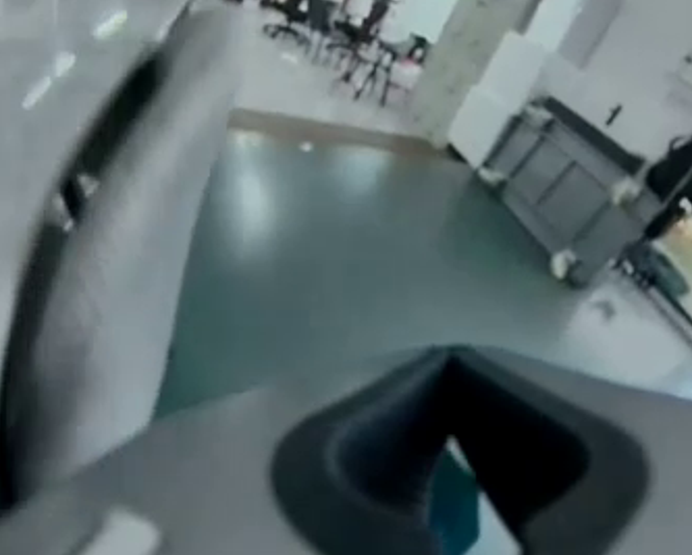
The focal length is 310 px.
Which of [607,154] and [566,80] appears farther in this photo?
[566,80]

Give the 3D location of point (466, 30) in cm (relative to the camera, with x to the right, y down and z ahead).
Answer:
(90.3, -205.8, 193.1)

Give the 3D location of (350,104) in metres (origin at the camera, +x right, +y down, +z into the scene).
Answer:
(-0.032, -1.611, 2.705)

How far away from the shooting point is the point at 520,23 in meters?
1.500

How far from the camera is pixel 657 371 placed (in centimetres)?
113.0

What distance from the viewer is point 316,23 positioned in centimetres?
287.4

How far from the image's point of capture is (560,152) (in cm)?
145.2

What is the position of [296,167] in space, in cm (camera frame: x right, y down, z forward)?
(-24.2, -48.6, 139.6)

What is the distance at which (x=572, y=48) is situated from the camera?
4.442 ft

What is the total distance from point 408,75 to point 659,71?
3.066 metres

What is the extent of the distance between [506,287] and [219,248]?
1.137m

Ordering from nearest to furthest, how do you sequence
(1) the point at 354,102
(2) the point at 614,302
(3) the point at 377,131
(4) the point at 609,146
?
(4) the point at 609,146 → (2) the point at 614,302 → (3) the point at 377,131 → (1) the point at 354,102

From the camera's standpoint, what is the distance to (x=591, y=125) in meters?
1.232

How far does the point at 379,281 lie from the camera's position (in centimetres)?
111.9

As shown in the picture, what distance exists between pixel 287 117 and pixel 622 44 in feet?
8.150

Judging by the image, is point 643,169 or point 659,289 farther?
point 659,289

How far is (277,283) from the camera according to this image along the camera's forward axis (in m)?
1.005

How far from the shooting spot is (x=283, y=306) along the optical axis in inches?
37.90

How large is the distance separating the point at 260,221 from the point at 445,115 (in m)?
2.006

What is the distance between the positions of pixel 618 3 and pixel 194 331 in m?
2.920

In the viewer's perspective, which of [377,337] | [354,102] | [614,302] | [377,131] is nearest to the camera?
[377,337]

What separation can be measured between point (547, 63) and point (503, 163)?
748 mm

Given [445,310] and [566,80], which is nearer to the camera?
[445,310]
